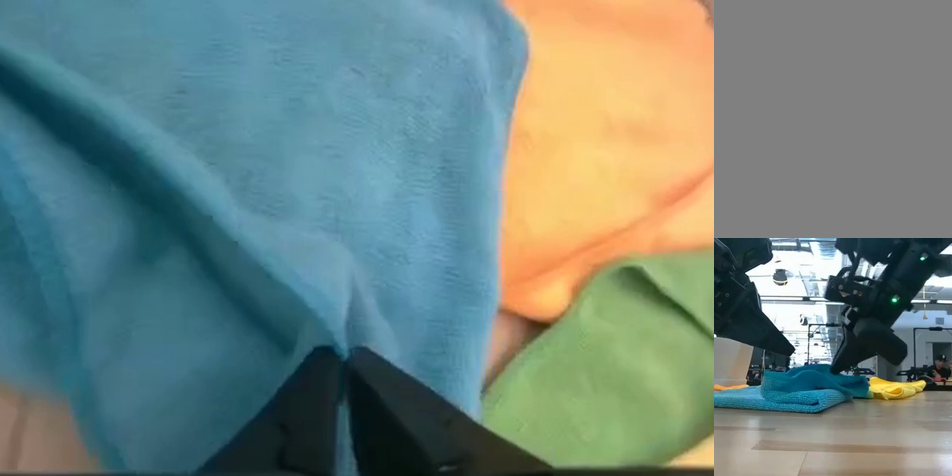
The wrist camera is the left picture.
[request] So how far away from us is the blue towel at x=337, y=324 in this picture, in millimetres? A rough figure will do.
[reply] 114 millimetres.
